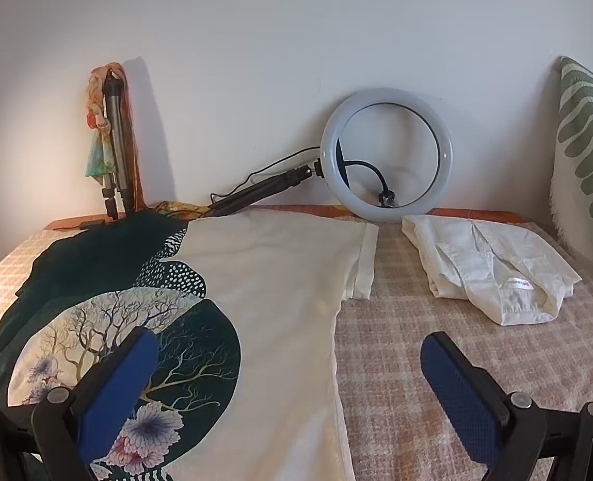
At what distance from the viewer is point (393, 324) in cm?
36.6

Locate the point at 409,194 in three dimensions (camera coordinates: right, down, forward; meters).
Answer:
(0.250, -0.100, 0.672)

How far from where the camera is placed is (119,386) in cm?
7.7

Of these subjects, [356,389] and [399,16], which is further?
[399,16]

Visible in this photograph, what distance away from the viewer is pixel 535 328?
32.1 centimetres

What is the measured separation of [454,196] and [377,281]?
380 mm

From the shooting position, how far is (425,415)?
0.859 feet

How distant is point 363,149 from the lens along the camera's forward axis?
2.093 feet

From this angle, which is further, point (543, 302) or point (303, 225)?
point (303, 225)

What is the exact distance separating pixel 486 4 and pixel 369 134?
446 millimetres

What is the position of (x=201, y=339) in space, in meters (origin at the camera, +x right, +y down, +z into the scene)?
(-0.105, 0.112, 0.336)

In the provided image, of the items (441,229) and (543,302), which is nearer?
(543,302)

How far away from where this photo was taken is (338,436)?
0.750ft

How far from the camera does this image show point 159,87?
56.4cm

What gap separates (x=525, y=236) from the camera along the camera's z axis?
45.2 centimetres

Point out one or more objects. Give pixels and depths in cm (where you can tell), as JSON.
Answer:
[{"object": "tripod", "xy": [117, 152], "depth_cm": 58.5}, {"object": "bare bedspread", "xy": [558, 368]}, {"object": "folded white garment", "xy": [494, 276], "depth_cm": 38.0}, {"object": "ring light", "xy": [385, 157]}]

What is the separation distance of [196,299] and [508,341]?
395 millimetres

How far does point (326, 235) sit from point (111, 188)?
18.47 inches
